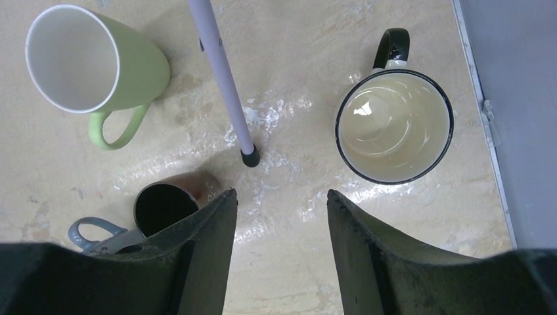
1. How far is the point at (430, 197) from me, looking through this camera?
31.4 centimeters
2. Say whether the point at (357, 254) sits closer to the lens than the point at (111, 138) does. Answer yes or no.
Yes
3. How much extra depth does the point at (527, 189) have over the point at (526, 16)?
8.2 centimeters
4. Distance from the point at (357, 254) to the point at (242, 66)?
26.4 centimeters
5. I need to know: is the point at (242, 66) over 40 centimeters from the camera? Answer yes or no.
No
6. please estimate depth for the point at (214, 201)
12.5 centimeters
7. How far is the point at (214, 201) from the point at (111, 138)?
28.8 centimeters
